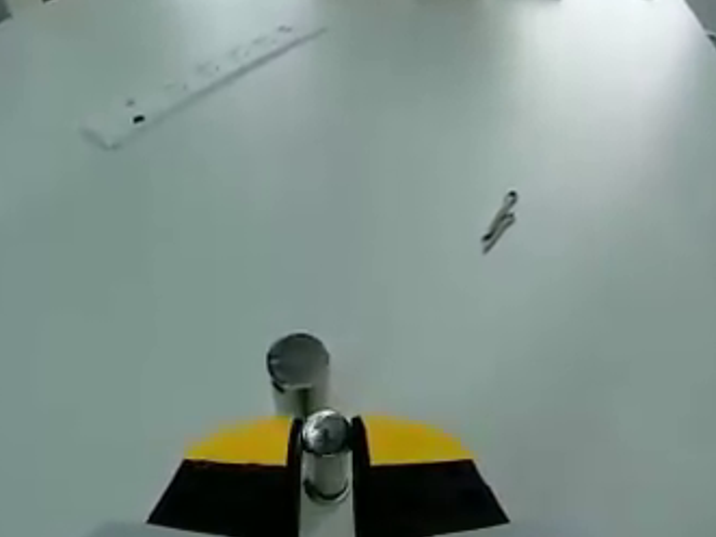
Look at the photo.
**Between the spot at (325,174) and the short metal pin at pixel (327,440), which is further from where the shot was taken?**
spot at (325,174)

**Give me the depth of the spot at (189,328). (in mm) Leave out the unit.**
216

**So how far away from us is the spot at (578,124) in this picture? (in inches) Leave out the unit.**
14.7

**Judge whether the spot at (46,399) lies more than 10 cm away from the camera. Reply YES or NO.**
YES.

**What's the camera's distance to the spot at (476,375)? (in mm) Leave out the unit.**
211

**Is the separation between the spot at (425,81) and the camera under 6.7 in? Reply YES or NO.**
NO.

